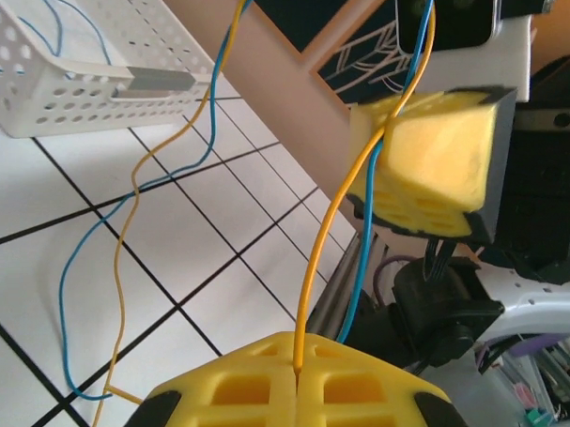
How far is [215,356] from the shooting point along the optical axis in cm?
28.1

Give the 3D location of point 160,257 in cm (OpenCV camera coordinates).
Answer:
(-10.1, 3.6, 30.2)

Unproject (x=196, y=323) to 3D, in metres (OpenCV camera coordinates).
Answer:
(-0.068, 0.085, 0.288)

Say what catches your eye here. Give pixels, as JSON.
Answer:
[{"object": "blue cable", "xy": [367, 236]}, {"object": "yellow cable", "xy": [315, 260]}]

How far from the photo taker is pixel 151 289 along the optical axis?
0.913 ft

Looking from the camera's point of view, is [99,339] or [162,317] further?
[162,317]

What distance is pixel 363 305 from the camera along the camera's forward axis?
1.552 ft

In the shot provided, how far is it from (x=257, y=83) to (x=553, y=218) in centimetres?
60.4

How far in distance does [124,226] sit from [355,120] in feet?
0.755

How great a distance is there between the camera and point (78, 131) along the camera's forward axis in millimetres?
318

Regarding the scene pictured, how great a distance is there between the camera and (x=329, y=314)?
416mm

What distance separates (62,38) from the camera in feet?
1.253

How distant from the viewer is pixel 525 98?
0.168 metres

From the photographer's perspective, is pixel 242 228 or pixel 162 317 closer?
pixel 162 317

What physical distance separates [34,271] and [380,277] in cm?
47.0

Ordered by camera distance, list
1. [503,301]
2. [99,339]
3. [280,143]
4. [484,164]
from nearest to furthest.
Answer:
[484,164], [99,339], [503,301], [280,143]

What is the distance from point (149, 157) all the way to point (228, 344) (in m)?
0.194

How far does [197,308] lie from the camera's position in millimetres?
297
